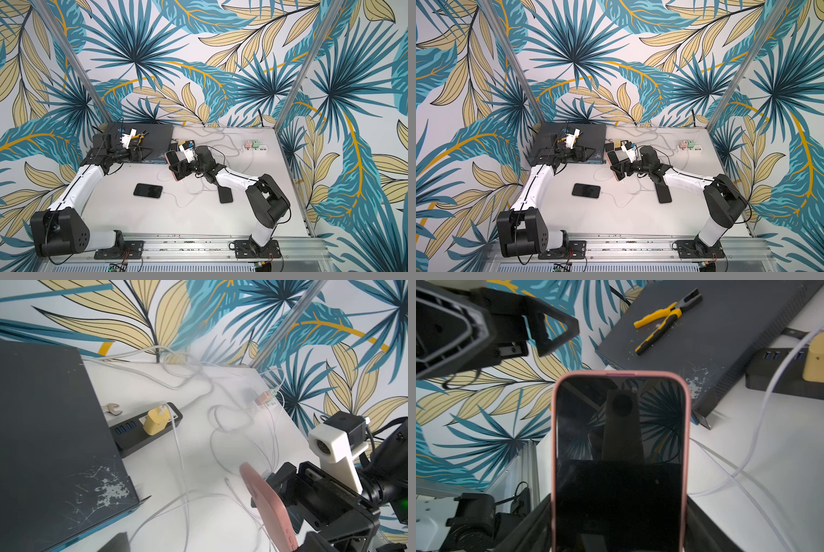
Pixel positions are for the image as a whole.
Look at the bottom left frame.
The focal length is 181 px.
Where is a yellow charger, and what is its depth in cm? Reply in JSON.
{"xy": [154, 421], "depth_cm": 32.2}
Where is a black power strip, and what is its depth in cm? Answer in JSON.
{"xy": [136, 438], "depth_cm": 33.3}
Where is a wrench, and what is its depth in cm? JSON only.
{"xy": [111, 408], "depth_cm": 36.3}
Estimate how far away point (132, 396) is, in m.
0.413
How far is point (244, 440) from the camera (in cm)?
55.4
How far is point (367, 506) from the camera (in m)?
0.197
